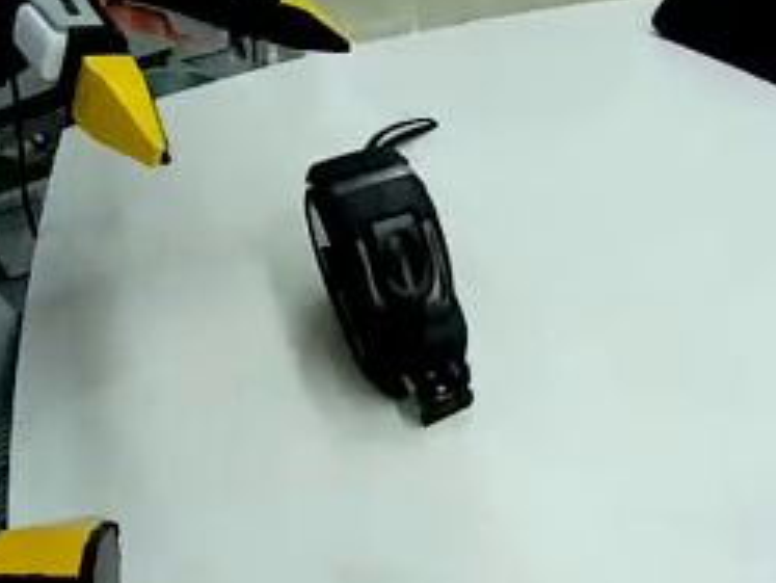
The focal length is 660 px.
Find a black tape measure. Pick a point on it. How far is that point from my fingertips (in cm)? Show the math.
Where the fingertips would meet: at (472, 525), depth ≈ 12.5 cm
Black tape measure: at (372, 219), depth ≈ 24.6 cm
Forward = object depth - fingertip depth = 24.6 - 12.5 = 12.1 cm
Right of the fingertips ≈ -3.4 cm
Down from the fingertips ≈ -6.3 cm
Total distance = √(forward² + right² + down²) = √(12.1² + (-3.4)² + (-6.3)²) = 14.1 cm
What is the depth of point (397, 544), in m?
0.215
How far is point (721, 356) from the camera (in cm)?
27.8
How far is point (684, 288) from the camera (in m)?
0.318
